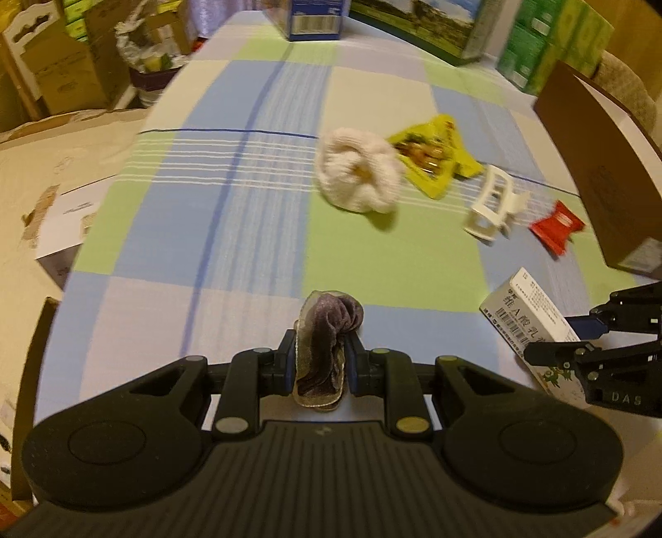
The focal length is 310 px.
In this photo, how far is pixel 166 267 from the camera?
0.20 m

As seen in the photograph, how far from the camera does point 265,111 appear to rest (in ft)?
0.98

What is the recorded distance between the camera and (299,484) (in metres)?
0.04

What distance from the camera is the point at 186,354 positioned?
7.02 inches

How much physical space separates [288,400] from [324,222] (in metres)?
0.13

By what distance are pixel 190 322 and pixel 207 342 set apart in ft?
0.06

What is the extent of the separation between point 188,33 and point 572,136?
3.373ft

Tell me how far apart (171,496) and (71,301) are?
221 mm

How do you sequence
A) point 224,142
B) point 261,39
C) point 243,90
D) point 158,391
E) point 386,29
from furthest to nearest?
point 386,29 → point 261,39 → point 243,90 → point 224,142 → point 158,391

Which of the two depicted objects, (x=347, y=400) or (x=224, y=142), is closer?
(x=347, y=400)

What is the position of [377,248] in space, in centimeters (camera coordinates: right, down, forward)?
(3.9, -1.3, 23.3)

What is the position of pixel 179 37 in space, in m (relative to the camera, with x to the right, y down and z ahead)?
(-0.447, -0.696, 0.671)

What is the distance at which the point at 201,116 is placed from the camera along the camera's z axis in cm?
28.6

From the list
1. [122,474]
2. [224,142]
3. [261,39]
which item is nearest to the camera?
[122,474]

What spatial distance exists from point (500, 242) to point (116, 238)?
33.3 cm

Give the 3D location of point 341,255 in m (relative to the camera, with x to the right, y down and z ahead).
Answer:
(0.011, -0.008, 0.226)

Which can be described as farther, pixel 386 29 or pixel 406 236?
pixel 386 29

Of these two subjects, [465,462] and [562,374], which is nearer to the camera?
[465,462]

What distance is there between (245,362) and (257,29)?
555mm

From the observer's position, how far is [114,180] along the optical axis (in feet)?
0.77

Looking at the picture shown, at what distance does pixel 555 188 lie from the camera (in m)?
0.32

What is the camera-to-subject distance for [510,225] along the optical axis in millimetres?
258

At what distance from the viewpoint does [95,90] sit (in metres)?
0.62
